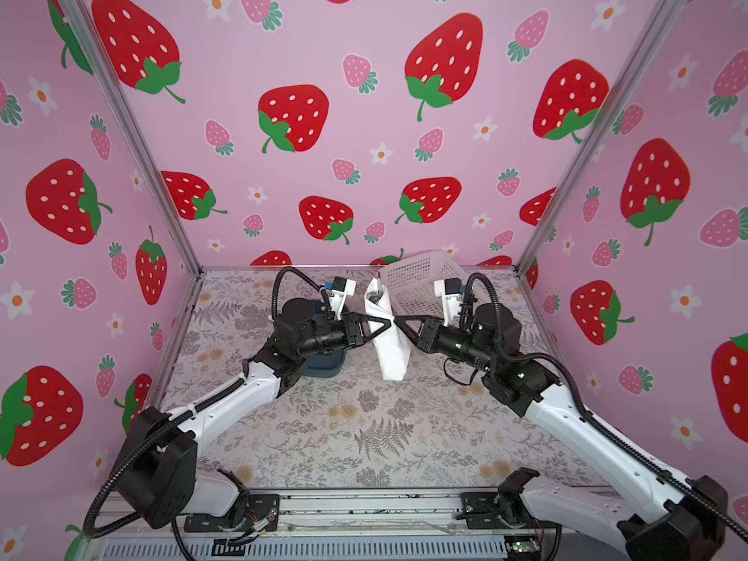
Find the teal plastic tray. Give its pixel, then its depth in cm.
(327, 365), 91.4 cm
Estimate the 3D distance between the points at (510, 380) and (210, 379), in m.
0.77
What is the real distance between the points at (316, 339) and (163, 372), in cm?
62.8
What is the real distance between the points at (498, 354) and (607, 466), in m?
0.19
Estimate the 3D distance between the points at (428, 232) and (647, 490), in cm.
88.7
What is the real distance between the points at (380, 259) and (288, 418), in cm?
65.5
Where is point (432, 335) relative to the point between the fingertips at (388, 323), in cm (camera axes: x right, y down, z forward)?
6.7, 1.6, -8.8
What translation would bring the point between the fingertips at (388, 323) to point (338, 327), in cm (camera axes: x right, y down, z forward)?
-10.4, 0.4, -4.2
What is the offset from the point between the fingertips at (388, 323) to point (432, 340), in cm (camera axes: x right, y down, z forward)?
6.7, 2.5, -8.7
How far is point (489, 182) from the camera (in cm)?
103.7
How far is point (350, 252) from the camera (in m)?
1.23
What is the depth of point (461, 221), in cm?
114.2
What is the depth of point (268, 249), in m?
1.22
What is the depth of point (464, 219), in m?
1.13
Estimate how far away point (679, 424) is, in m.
0.68
